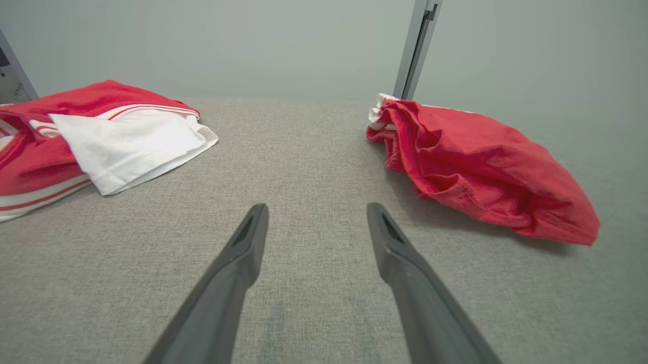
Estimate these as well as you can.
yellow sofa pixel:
Can't see any yellow sofa
more distant: the post seen at column 414, row 50 or pixel column 392, row 144:
The post seen at column 414, row 50
